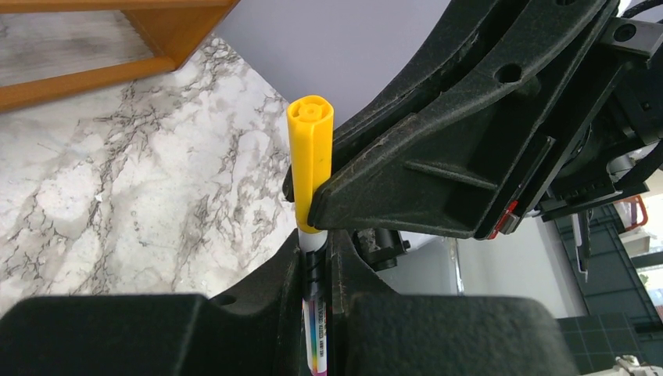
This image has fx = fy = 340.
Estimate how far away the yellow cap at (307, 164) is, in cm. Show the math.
Physical span ≈ 1.1 cm
Edges: (292, 164), (331, 164)
Apparent span = 331 - 292 = 39 px
Distance = focal length * physical span / apparent span = 340 * 1.1 / 39 = 9.6 cm
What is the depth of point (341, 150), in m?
0.11
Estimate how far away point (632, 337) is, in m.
1.70
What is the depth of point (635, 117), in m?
0.17
